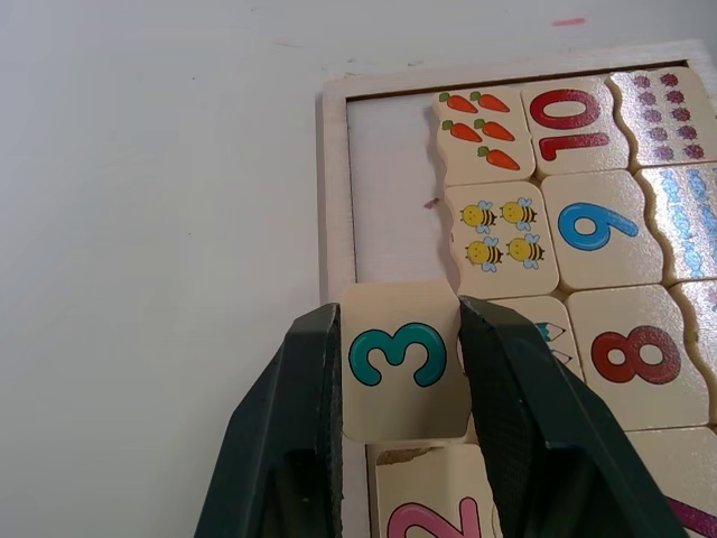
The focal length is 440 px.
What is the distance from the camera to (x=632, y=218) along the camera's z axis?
0.409ft

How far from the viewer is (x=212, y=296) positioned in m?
0.131

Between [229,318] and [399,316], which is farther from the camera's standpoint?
[229,318]

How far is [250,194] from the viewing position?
0.469 ft

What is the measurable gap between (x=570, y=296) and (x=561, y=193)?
0.032m

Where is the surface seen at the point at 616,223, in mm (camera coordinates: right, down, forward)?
(73, -13, 124)

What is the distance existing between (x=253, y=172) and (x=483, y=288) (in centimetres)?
8.3

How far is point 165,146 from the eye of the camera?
0.154 metres

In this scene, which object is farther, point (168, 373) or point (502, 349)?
point (168, 373)

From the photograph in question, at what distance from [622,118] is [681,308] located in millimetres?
63

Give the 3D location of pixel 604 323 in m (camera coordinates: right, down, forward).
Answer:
(0.065, 0.014, 0.115)

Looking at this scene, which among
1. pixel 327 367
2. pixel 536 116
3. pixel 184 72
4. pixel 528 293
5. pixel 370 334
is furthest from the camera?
pixel 184 72

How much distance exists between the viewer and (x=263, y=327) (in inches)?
4.96

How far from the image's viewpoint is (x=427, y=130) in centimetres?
14.5

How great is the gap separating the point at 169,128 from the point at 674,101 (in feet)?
0.555

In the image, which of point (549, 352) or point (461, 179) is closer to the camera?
point (549, 352)

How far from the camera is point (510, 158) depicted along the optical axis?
0.136m

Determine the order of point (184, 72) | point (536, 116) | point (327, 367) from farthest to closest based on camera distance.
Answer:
point (184, 72) > point (536, 116) > point (327, 367)

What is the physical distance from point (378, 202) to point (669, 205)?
0.084 m

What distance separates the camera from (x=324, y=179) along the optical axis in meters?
0.142

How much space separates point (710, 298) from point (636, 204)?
31mm

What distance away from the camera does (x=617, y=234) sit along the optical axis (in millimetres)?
123

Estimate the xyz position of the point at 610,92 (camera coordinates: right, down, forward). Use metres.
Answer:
(0.082, -0.058, 0.142)
